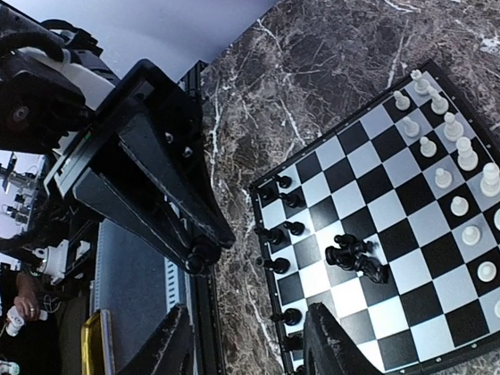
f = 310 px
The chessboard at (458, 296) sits 20 cm from the gripper's fingertips.
